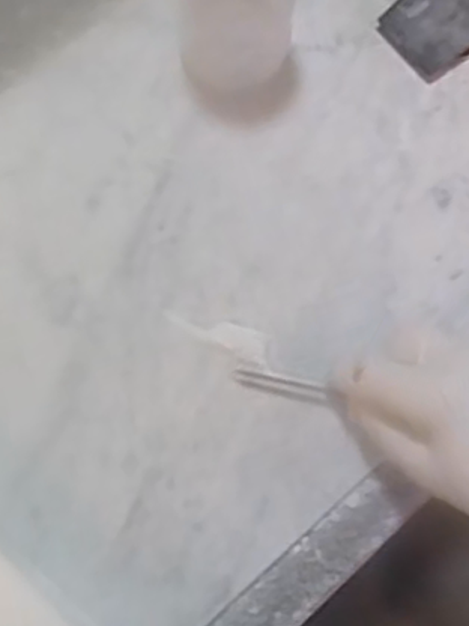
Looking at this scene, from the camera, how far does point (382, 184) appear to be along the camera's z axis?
0.508m

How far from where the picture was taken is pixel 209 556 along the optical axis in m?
0.465

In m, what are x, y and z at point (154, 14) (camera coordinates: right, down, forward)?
(-0.050, -0.187, 0.533)

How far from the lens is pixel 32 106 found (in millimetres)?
520

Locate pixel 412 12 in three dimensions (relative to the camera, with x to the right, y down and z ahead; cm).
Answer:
(11.1, -18.7, 52.7)

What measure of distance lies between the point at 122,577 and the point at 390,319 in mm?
198

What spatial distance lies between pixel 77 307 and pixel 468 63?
0.282 meters

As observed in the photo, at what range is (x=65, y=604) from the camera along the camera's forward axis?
18.07 inches

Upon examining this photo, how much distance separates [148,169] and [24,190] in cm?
7.2

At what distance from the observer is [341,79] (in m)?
0.517

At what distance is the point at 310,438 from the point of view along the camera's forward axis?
1.582ft

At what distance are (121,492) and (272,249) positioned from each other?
0.159 meters

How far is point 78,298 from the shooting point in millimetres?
497

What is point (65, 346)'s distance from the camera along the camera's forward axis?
493 mm

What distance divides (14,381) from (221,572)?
0.501 feet

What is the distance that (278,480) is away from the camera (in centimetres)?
47.9

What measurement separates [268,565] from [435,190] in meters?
0.231

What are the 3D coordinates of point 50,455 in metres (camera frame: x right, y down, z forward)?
(-0.099, 0.075, 0.477)
